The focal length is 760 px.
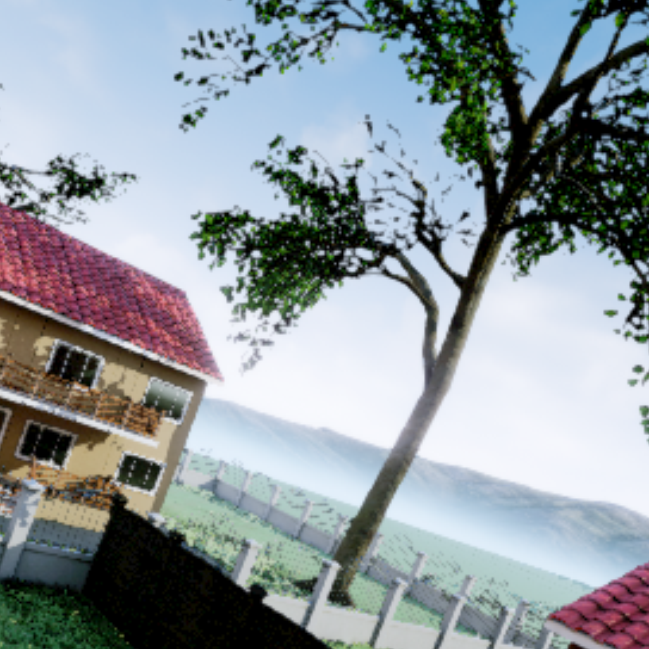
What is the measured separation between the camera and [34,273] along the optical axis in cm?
2650

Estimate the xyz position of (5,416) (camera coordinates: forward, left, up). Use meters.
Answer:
(25.22, 11.07, -3.16)

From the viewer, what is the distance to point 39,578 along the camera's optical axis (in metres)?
16.1

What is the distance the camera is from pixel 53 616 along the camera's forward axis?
46.7 ft

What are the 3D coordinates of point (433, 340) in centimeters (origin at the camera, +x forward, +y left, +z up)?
(3188, -416, -88)

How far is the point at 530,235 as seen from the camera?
36.3 m

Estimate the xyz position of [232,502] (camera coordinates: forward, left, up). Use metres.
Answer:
(51.12, 6.43, -12.35)

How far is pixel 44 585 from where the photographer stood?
16169 mm

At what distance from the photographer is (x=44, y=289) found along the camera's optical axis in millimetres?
26065

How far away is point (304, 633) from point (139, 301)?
833 inches

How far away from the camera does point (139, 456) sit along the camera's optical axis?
93.9ft

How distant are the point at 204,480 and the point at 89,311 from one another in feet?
92.3

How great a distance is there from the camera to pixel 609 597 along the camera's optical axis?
1550 cm

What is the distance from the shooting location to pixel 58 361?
26.3 metres
